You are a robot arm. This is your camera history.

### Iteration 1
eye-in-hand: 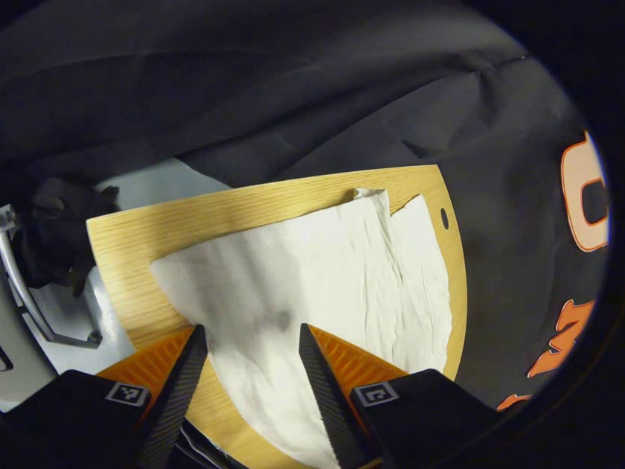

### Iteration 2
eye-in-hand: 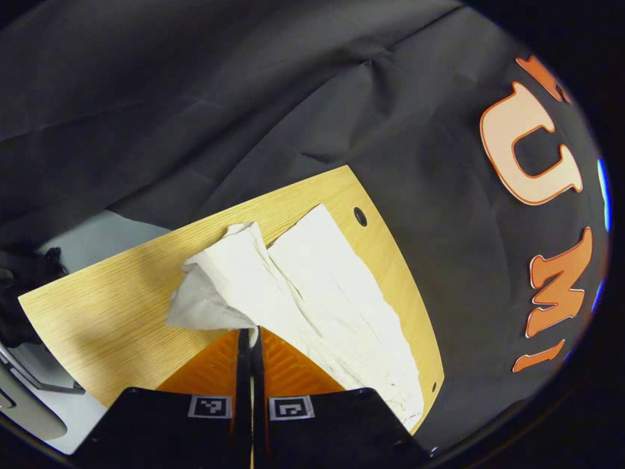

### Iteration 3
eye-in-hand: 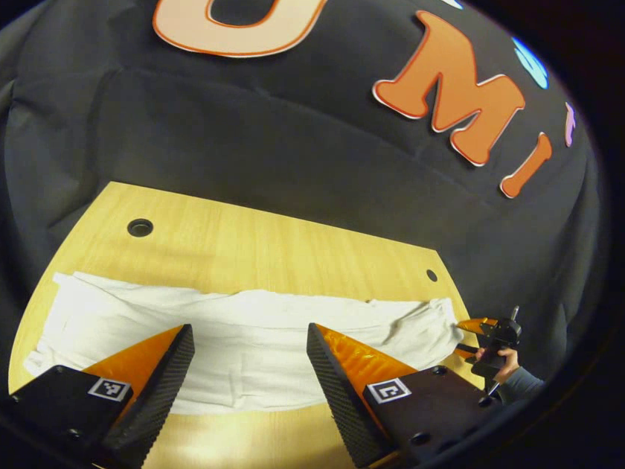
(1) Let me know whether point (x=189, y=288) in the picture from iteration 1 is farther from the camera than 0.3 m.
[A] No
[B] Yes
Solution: A
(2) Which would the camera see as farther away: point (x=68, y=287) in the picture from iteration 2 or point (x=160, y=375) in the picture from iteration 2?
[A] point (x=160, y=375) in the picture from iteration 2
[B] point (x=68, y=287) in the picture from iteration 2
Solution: A
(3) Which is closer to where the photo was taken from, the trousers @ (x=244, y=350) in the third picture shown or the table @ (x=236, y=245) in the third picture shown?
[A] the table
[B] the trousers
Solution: B
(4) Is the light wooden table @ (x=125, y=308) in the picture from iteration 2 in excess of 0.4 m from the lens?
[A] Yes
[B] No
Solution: B
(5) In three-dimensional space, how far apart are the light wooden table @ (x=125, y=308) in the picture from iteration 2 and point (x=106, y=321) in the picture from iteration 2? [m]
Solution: 0.025 m
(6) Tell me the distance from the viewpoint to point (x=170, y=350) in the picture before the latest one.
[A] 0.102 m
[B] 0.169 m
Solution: B
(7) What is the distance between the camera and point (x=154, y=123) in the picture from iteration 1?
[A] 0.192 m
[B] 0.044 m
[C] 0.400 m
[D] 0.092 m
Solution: C
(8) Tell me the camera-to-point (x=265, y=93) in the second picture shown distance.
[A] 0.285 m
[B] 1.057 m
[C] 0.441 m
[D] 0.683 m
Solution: C
